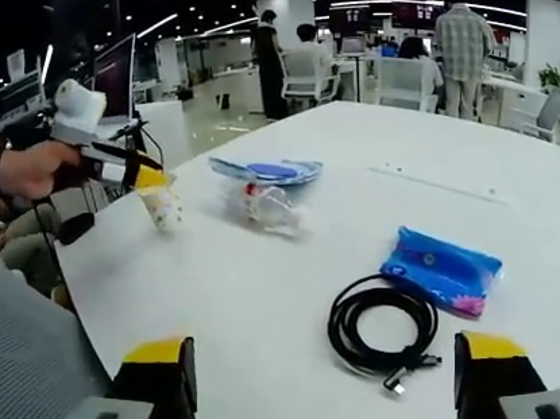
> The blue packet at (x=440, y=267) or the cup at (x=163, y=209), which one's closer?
blue packet
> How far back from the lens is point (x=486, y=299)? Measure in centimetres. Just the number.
24.2
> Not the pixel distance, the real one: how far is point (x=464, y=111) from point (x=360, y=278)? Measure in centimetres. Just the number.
254.8
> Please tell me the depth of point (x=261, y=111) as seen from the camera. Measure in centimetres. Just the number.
436.8
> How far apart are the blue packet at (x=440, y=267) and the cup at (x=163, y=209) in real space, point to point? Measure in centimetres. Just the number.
39.3
